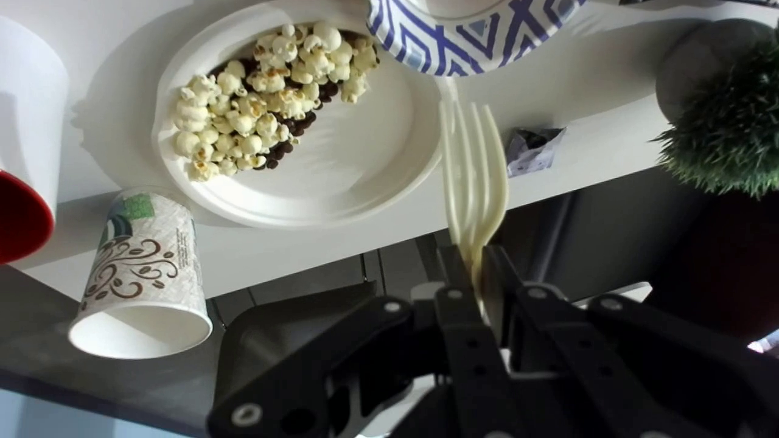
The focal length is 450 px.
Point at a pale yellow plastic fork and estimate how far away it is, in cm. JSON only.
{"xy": [478, 176], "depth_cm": 17.6}
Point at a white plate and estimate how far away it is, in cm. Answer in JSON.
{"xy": [372, 146], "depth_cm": 38.2}
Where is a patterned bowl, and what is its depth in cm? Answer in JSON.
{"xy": [475, 42], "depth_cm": 29.7}
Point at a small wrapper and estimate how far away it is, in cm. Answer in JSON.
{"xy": [534, 151], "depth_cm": 41.4}
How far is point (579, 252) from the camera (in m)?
1.359
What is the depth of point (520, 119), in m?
0.404
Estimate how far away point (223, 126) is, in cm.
30.7
